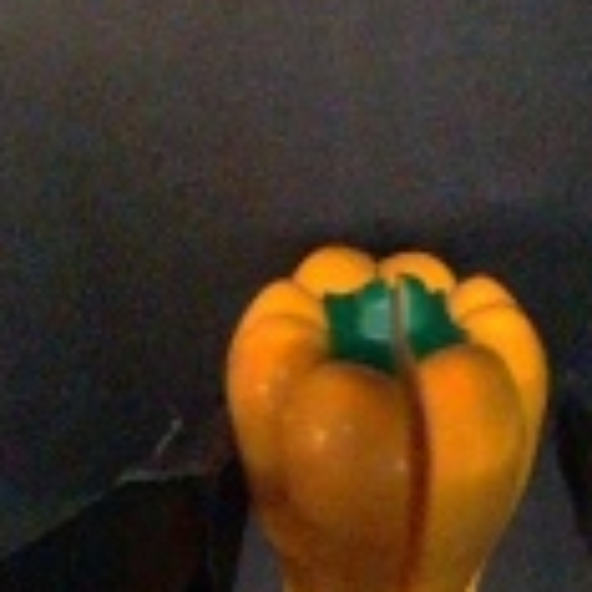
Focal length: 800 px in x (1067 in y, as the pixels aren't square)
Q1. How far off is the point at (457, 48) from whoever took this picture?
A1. 14.6 cm

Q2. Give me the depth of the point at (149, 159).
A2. 14.9 cm

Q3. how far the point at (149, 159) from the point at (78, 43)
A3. 1.9 cm

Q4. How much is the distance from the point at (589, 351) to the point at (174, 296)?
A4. 8.4 cm

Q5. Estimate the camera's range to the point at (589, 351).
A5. 15.9 cm

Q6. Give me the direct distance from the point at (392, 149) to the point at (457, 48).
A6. 1.8 cm

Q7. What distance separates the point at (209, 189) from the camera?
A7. 15.0 cm

